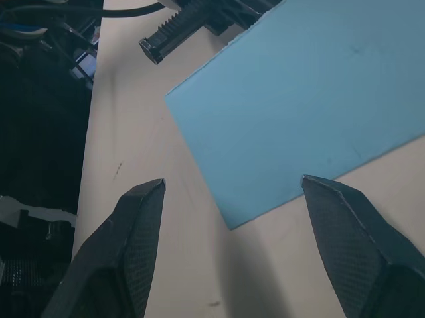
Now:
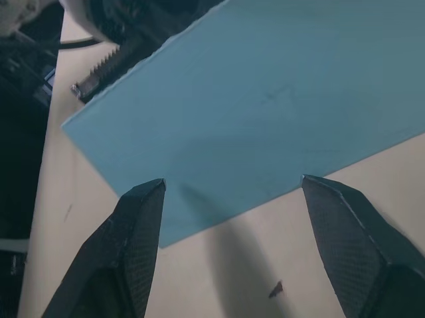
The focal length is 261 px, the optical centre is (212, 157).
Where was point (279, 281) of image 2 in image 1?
hidden
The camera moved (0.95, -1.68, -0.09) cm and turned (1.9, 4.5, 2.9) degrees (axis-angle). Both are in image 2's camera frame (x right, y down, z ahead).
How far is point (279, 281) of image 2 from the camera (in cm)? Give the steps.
Match in image 1: hidden, so can't triangulate
Estimated depth ≈ 11.7 cm
